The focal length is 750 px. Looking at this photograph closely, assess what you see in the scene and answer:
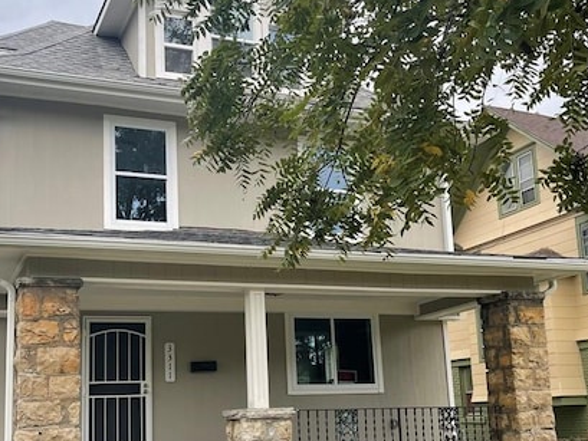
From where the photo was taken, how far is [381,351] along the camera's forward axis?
439 inches

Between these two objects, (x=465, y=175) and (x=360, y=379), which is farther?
(x=360, y=379)

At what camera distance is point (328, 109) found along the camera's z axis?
5.00 m

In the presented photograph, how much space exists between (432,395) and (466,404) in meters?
6.07

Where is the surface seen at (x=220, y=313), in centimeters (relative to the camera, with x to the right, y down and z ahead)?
(-100, 128, 1022)

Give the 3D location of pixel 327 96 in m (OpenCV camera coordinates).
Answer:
(0.22, -0.81, 5.05)

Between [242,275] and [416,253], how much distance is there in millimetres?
2083

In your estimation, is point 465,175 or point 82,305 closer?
point 465,175

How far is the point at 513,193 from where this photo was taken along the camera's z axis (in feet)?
16.3

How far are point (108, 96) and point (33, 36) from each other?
2.73 meters

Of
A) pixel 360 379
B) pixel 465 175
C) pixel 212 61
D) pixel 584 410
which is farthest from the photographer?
pixel 584 410

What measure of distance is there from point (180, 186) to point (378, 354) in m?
3.88

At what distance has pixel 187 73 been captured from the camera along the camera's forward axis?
10086 mm

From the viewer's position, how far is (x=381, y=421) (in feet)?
35.7

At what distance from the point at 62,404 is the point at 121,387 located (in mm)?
2386

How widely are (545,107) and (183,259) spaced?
3815 millimetres

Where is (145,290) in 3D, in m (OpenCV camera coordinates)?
(-1.68, 0.80, 8.47)

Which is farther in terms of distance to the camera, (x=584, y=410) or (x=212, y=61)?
(x=584, y=410)

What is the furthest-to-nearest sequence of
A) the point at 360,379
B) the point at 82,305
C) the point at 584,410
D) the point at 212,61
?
the point at 584,410, the point at 360,379, the point at 82,305, the point at 212,61

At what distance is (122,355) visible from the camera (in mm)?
9517

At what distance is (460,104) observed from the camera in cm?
520

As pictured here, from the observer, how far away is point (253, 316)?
27.1 ft

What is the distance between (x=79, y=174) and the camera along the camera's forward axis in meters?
9.33
